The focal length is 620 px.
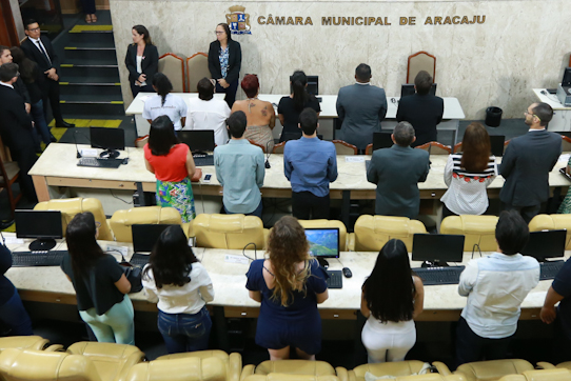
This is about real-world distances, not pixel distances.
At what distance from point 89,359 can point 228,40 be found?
504 centimetres

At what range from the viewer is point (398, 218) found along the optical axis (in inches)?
186

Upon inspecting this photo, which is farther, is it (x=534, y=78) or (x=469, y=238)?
(x=534, y=78)

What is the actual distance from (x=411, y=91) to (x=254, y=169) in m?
3.29

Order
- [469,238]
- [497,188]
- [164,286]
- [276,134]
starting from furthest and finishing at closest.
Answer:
[276,134]
[497,188]
[469,238]
[164,286]

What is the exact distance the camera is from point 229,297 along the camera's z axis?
4.43m

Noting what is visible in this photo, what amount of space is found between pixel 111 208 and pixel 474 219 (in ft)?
12.8

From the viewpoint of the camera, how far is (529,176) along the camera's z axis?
497 centimetres

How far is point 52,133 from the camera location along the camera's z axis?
8840 millimetres

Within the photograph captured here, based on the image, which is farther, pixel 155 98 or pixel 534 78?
pixel 534 78

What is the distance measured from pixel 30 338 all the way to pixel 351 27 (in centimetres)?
572

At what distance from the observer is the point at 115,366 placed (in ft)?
13.5

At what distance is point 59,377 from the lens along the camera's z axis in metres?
3.47

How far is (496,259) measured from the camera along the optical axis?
3475 mm

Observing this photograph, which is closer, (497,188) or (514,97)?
(497,188)

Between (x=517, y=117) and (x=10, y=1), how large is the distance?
710 cm

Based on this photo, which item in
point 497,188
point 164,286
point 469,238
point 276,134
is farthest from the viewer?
point 276,134

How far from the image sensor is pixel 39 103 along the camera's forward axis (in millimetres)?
7985

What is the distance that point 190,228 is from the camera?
4.97 m

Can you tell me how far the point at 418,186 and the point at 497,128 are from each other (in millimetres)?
3382

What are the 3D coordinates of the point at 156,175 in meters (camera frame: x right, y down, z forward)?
(-1.04, -0.13, 5.29)

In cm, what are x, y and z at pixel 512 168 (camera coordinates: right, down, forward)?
(190, -18, 500)

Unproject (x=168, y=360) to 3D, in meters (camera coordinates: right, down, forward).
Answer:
(-0.64, 0.95, 3.65)
